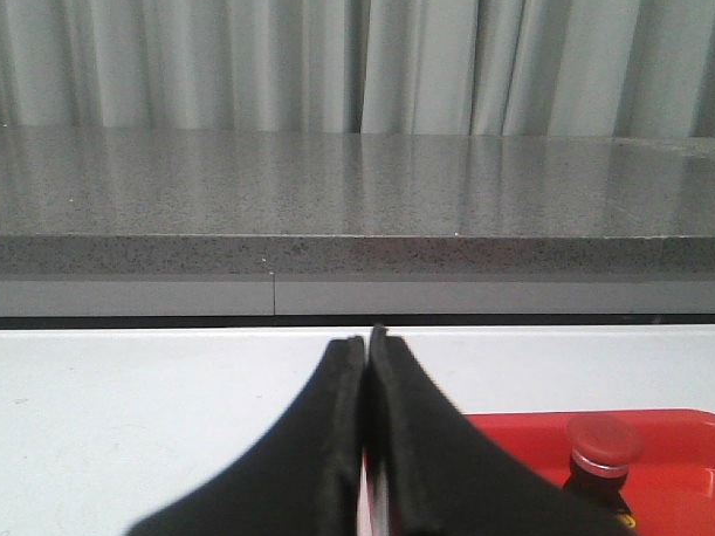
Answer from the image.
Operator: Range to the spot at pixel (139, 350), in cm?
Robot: 53.6
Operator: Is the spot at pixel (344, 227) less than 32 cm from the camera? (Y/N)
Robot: N
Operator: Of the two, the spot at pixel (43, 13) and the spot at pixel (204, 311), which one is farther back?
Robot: spot at pixel (43, 13)
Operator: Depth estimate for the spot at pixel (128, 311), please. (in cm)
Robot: 57.5
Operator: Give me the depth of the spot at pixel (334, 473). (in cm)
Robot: 6.9
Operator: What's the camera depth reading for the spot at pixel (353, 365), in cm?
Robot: 10.4
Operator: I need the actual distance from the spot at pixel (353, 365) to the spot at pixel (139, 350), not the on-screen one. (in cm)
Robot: 47.9
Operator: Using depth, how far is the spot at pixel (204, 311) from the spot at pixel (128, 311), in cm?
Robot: 7.3
